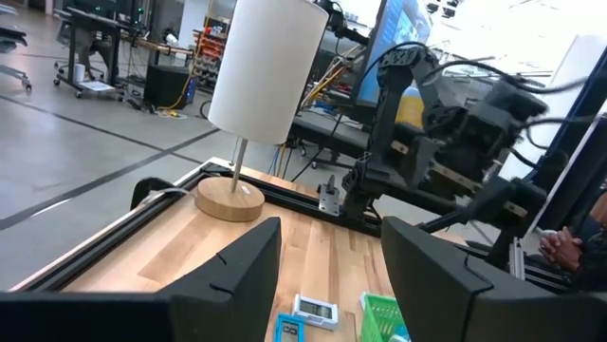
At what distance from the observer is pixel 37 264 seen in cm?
129.9

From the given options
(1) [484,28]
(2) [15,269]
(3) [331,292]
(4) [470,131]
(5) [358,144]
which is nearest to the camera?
(4) [470,131]

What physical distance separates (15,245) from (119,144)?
1.43m

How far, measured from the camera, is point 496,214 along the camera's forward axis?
337 millimetres

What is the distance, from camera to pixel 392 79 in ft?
2.14

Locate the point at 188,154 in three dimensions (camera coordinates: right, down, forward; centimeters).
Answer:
(-111.4, -19.1, 289.7)

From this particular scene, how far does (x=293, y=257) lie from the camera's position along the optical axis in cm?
53.8

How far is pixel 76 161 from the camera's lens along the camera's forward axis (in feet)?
7.13

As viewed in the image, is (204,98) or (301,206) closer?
(301,206)

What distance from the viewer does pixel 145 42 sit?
11.418 ft

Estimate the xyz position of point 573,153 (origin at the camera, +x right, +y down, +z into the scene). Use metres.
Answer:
(0.535, -0.042, 0.609)

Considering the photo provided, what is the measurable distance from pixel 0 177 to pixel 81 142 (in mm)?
751

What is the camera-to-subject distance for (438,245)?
0.08m

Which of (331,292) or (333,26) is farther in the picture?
(333,26)

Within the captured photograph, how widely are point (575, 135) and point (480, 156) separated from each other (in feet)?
1.36

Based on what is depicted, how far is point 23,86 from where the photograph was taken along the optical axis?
10.402ft

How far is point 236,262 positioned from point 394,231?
49 millimetres

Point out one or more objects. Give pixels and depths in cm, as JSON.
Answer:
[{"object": "lamp", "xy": [256, 89], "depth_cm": 50.7}]
